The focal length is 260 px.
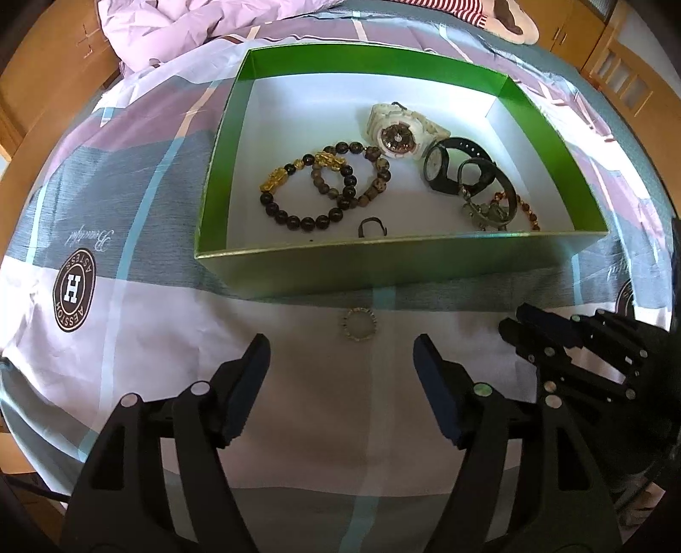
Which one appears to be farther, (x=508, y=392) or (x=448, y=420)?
(x=508, y=392)

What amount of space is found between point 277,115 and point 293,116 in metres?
0.016

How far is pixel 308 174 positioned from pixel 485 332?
178 millimetres

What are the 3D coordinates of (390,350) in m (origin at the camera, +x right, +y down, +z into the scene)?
(0.031, 0.049, 0.155)

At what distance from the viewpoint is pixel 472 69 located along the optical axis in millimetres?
185

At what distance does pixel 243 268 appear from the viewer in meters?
0.109

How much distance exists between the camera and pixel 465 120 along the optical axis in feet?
0.779

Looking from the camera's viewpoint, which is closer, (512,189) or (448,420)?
(448,420)

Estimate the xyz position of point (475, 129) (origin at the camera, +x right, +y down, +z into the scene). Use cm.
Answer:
(15.0, -15.7, 23.4)

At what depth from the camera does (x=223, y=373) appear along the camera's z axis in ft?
0.275

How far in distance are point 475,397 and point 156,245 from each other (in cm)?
21.9

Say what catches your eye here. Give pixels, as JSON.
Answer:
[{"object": "ring", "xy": [360, 323]}]

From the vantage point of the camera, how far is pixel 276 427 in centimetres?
13.3

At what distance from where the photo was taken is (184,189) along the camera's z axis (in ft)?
0.607

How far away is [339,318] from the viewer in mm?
159

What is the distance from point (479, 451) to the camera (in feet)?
0.161

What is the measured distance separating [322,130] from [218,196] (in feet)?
0.446

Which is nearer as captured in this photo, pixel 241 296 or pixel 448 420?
pixel 448 420
